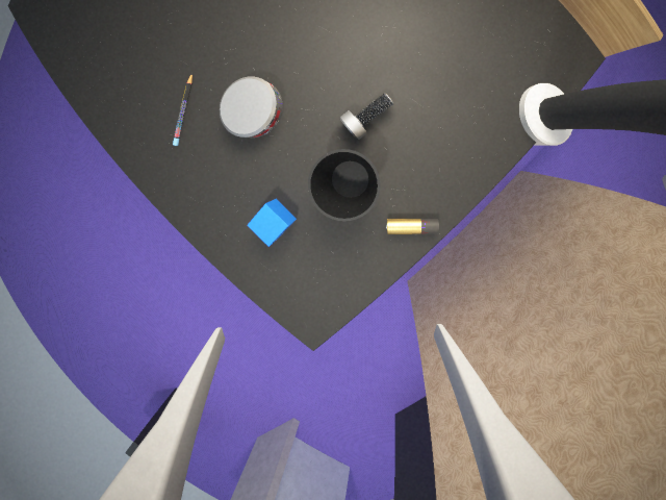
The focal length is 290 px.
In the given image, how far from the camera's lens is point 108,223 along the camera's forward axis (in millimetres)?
1516

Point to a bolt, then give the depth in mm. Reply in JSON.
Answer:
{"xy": [368, 113], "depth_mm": 326}

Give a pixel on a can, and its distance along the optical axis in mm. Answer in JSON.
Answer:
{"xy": [251, 107], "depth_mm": 335}

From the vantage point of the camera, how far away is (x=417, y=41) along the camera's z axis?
305 mm

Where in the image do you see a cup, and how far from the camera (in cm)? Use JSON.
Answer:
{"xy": [343, 184], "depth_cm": 38.3}

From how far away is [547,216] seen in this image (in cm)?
72.5

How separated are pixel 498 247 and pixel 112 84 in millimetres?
1146

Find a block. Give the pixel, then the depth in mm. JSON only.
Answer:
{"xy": [272, 222], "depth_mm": 375}

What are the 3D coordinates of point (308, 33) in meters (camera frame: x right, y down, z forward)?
(-0.034, -0.299, 0.322)

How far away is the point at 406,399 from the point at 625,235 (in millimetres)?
1530

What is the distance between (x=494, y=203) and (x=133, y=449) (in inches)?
108.53

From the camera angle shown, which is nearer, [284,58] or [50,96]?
[284,58]

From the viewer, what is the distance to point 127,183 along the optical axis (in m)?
1.40

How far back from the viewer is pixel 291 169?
39.0 cm

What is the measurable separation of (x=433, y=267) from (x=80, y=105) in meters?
1.33

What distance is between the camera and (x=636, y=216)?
15.55 inches

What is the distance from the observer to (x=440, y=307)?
92.7cm

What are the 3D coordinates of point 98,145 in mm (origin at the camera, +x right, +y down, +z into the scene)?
(-1520, -677, 1347)

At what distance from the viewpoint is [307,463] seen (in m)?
1.74

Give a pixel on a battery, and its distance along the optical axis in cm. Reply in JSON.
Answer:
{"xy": [412, 226], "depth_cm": 37.0}

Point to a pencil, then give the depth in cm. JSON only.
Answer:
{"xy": [182, 110], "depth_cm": 37.4}

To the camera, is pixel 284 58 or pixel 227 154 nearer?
pixel 284 58

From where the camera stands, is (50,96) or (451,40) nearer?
(451,40)
